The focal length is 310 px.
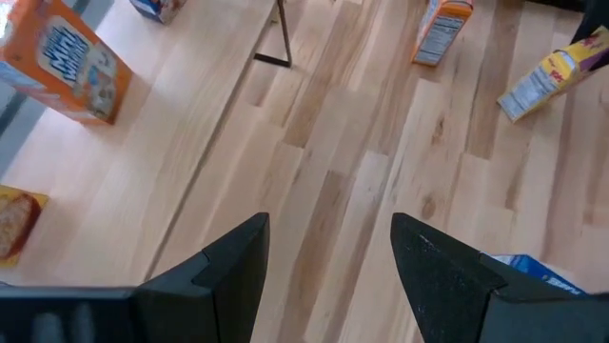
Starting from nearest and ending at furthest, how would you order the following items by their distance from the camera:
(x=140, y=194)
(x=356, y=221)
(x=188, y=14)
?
(x=140, y=194) < (x=188, y=14) < (x=356, y=221)

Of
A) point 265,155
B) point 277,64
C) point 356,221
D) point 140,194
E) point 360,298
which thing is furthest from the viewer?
point 277,64

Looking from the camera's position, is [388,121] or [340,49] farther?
[340,49]

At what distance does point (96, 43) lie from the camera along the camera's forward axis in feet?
0.98

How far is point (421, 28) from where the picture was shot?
489mm

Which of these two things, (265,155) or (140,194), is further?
(265,155)

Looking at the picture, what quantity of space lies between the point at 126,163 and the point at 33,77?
0.347 ft

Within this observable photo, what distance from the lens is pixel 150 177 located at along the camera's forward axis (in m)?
0.32

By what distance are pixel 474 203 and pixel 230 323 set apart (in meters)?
0.45

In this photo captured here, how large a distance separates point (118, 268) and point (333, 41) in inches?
17.80

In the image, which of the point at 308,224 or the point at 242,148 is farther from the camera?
the point at 242,148

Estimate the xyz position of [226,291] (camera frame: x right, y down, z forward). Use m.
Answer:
(-0.017, 0.025, 0.065)

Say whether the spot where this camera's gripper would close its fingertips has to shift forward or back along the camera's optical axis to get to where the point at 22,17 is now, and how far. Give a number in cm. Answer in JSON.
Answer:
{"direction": "forward", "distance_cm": 12.1}

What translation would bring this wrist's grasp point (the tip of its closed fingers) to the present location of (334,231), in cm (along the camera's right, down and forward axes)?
(3.0, 6.2, 32.8)

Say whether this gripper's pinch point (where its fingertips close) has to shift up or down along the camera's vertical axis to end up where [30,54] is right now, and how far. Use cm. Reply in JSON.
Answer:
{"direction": "up", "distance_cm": 11.2}

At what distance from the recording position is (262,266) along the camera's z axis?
0.09 m

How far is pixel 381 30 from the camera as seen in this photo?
1.720 feet

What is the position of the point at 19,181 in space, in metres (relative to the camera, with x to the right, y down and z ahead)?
(-0.302, 0.008, 0.321)

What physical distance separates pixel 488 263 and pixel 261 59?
51.2 cm

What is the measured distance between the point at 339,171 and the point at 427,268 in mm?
383

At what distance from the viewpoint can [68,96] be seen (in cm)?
27.6

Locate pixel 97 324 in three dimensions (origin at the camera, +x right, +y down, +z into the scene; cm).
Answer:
(-2.5, 1.8, 3.6)

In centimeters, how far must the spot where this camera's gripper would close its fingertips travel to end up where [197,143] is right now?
25.4

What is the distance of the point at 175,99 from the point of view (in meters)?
0.34

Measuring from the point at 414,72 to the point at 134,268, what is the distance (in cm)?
47.2

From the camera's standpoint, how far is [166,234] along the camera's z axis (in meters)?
0.30

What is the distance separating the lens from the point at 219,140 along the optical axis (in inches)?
19.09
